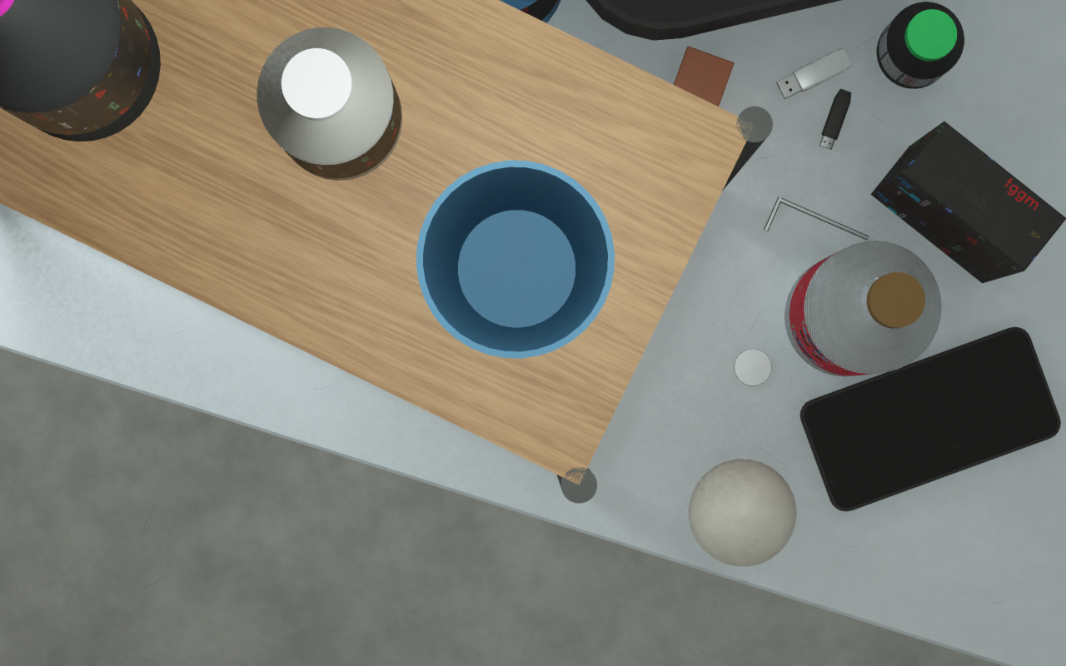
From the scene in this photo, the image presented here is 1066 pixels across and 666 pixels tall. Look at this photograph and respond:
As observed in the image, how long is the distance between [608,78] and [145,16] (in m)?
0.22

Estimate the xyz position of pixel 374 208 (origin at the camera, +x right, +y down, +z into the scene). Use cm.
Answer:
(-7.6, -6.0, 155.4)

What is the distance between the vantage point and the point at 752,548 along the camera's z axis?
6.518 ft

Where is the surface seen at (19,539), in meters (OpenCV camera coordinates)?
(-0.439, 0.176, 2.775)

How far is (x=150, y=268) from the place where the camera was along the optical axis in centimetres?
155.4

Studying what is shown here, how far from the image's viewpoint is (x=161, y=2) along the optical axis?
5.108ft

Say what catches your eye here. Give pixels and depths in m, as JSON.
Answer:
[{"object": "plug", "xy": [835, 118], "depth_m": 2.046}, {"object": "ball", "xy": [742, 513], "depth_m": 1.979}]

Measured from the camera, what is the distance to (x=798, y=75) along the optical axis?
6.705 feet

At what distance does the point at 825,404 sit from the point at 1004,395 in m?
0.11

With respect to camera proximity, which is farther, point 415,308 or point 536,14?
point 536,14

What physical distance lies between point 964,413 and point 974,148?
0.23m

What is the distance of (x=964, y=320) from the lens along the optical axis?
2.05 m

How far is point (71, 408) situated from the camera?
9.112 ft

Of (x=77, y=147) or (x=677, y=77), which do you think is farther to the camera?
(x=677, y=77)

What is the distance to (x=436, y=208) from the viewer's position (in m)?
1.45

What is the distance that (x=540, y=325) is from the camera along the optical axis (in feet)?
5.05

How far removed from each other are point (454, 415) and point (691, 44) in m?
0.57
